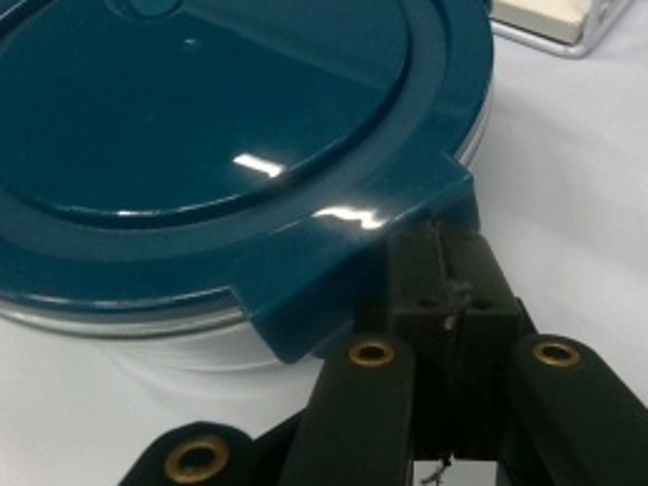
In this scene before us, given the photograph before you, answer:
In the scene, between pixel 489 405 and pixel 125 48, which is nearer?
pixel 489 405

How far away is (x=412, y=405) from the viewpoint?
0.204 feet

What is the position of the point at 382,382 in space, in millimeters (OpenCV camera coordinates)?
(7, 17, 66)

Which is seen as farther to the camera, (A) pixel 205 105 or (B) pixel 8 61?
(B) pixel 8 61

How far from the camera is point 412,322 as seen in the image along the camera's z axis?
7.3 centimetres

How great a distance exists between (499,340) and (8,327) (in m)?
0.168

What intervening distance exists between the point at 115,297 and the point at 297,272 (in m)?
0.028

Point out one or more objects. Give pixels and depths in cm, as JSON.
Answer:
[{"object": "container lid", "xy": [188, 108], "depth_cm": 11.0}]

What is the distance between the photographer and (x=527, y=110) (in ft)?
0.660

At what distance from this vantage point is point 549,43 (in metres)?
0.216

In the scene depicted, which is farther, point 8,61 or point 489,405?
point 8,61

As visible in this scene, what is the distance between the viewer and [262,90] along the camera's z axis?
0.109 meters

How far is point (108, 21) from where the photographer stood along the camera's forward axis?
14.2cm

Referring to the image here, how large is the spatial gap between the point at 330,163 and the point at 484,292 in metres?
0.037

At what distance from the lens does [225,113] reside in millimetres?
106

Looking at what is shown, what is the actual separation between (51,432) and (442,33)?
15.0cm

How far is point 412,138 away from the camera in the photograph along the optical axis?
0.318ft

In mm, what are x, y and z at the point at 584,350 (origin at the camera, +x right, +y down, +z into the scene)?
(35, 14, 69)
